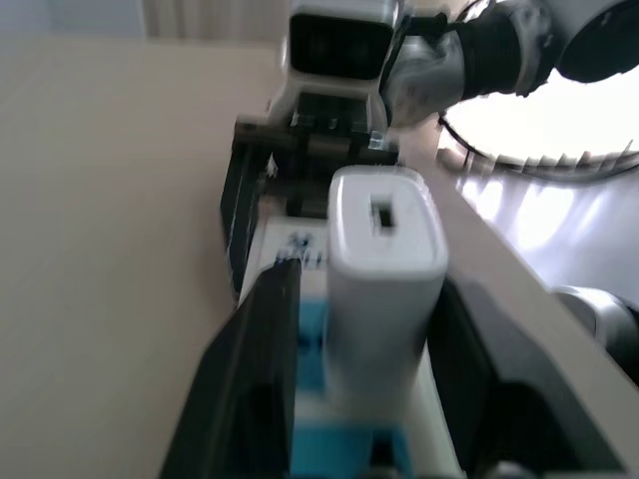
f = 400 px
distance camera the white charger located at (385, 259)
8.0 cm
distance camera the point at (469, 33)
25.7 cm
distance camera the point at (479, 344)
7.0 cm
